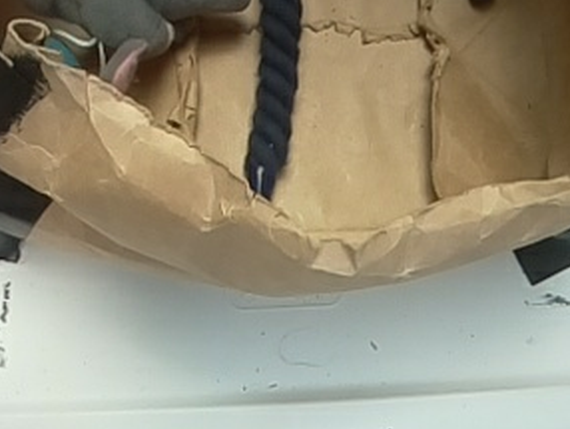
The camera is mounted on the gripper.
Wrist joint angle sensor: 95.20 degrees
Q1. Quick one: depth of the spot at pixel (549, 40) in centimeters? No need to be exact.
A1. 31 centimeters

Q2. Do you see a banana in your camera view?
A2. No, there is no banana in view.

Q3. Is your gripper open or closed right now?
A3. It looks open, with the dark tips at the left and right edges of the view set far apart.

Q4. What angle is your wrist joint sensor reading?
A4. 95.20 degrees

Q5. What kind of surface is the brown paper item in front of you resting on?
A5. A white, smooth surface

